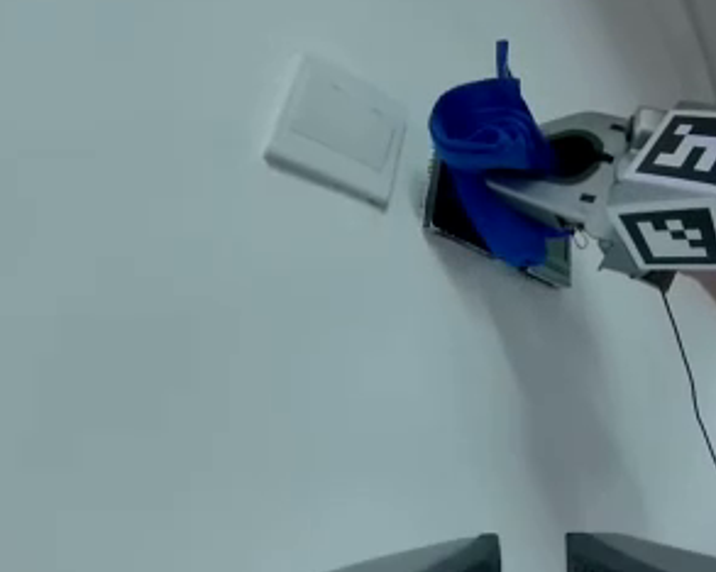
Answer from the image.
which nearer the spot at pixel (570, 55) or the cloth at (482, 135) ... the cloth at (482, 135)
the spot at pixel (617, 353) range from camera ... 16 inches
the spot at pixel (345, 121) distance to camera ... 10 inches
the spot at pixel (617, 353) distance from the cloth at (482, 135) ... 15 inches
spatial distance the spot at pixel (621, 101) to the spot at pixel (208, 253) ... 29 inches
